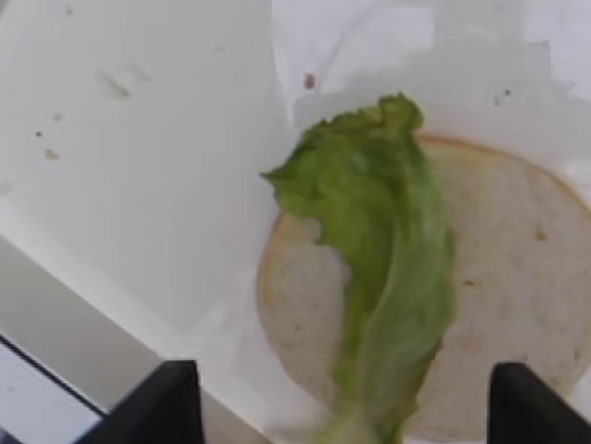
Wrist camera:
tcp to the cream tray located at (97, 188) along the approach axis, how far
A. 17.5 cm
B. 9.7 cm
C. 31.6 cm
B. 9.7 cm
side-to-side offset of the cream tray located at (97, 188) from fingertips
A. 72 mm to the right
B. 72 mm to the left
B. 72 mm to the left
